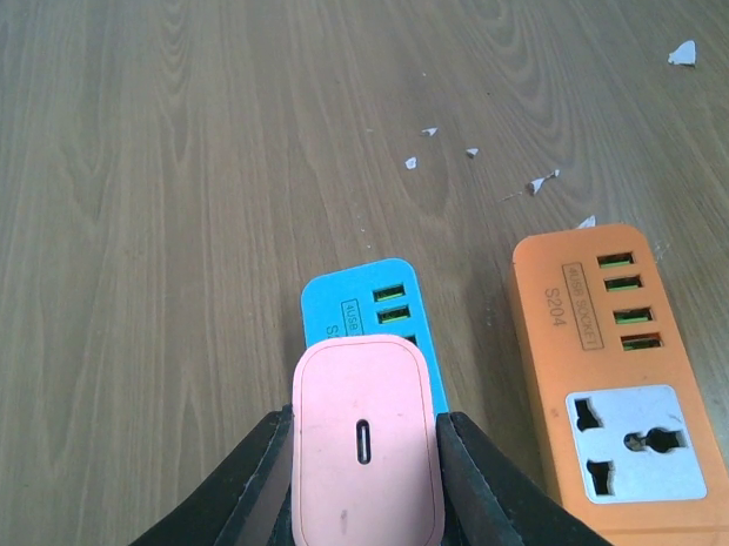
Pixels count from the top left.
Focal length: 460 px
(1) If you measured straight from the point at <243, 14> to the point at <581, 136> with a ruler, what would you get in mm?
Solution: 248 mm.
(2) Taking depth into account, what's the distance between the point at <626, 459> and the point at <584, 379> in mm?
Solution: 26 mm.
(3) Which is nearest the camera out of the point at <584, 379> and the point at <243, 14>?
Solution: The point at <584, 379>.
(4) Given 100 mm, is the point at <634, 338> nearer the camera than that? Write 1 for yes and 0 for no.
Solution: 0
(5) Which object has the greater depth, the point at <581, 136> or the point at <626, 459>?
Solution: The point at <581, 136>.
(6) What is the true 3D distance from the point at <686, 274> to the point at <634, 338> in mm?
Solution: 58 mm.
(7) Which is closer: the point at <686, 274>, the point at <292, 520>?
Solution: The point at <292, 520>.
